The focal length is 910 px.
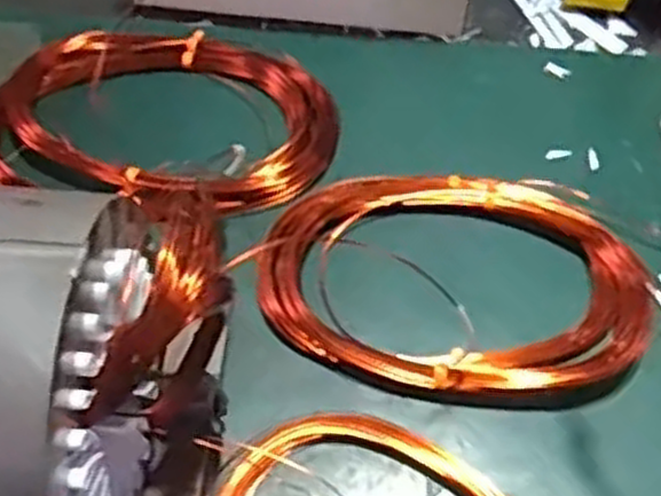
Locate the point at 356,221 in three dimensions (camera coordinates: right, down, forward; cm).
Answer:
(1.6, -1.5, 54.2)

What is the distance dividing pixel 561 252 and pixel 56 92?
34.8 cm

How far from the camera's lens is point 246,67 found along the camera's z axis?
58.0cm

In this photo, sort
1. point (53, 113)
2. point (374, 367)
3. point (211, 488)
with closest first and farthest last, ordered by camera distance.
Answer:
point (211, 488), point (374, 367), point (53, 113)

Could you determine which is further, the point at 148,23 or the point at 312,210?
the point at 148,23

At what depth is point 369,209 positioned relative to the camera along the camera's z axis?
21.28 inches

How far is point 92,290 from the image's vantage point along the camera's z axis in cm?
31.5

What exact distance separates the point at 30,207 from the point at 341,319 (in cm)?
24.3

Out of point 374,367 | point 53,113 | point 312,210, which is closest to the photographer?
point 374,367

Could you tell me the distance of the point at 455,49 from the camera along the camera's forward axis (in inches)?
25.84

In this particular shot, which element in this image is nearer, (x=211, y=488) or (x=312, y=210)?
(x=211, y=488)

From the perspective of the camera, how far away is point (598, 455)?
1.533 feet

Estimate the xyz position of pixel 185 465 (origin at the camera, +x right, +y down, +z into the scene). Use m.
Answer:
(-0.071, 0.106, 0.439)

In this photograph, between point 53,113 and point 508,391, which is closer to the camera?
point 508,391

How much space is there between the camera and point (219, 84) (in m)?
0.61

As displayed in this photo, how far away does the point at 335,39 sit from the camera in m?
0.65

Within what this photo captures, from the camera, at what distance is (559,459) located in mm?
468

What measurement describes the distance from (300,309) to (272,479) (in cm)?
11.2

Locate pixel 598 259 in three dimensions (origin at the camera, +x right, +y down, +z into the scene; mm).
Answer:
(147, 6, 494)

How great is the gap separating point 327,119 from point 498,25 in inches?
7.16

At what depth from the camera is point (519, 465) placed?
0.47m

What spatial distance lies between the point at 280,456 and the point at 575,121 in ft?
1.01
